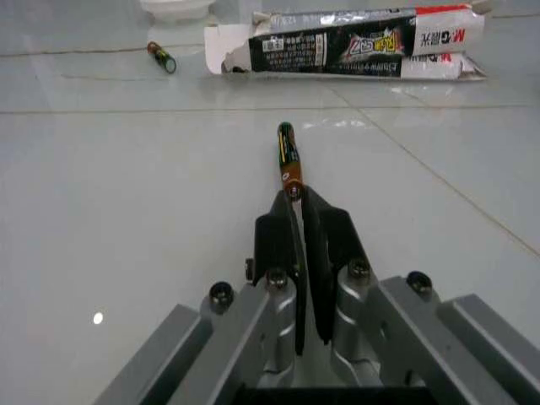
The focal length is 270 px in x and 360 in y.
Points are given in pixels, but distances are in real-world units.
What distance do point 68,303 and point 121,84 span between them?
0.16 metres

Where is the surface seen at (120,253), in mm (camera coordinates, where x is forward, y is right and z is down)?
(129, -70, 17)

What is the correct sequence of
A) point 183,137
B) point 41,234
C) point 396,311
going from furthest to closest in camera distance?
1. point 183,137
2. point 41,234
3. point 396,311

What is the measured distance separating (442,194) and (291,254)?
9.4 cm

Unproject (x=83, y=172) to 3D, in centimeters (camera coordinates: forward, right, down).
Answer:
(16.5, -11.1, -1.5)

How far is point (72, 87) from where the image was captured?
9.06 inches

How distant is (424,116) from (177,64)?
20.2cm

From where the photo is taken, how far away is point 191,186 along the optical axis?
0.15 m

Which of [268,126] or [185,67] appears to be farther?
[185,67]

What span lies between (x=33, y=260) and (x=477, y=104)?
27.0 centimetres

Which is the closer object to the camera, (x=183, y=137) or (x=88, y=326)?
(x=88, y=326)

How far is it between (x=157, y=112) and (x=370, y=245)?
0.529 feet

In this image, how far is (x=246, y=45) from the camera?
19.0cm

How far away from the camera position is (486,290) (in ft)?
0.35

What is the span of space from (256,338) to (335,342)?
36 millimetres

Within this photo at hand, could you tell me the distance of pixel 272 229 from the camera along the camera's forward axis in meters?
0.10

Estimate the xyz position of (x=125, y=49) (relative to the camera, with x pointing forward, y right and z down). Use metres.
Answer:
(0.271, -0.142, -0.117)

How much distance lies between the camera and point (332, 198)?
14.1 cm

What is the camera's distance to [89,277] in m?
0.12

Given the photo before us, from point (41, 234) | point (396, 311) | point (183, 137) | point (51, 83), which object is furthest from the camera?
point (51, 83)

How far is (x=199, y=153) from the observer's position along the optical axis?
6.63 inches

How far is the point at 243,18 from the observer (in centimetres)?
30.8

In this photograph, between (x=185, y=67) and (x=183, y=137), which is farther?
(x=185, y=67)
